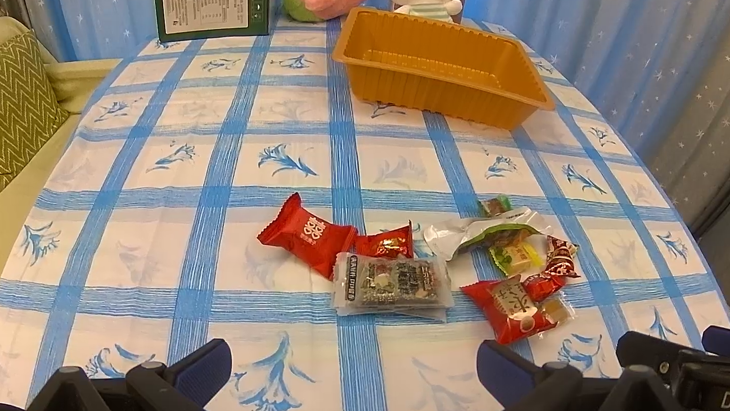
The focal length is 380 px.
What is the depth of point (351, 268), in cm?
26.9
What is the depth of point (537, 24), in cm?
75.0
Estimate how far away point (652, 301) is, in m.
0.30
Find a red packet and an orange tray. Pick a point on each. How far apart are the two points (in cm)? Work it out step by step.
Red packet: at (309, 237), depth ≈ 27.7 cm
Orange tray: at (397, 48), depth ≈ 53.0 cm
Gap in the image plane ≈ 32.0 cm
Depth gap = 53.0 - 27.7 = 25.3 cm
Distance = sqrt(gap in the image plane^2 + depth gap^2) = sqrt(32.0^2 + 25.3^2) = 40.8 cm
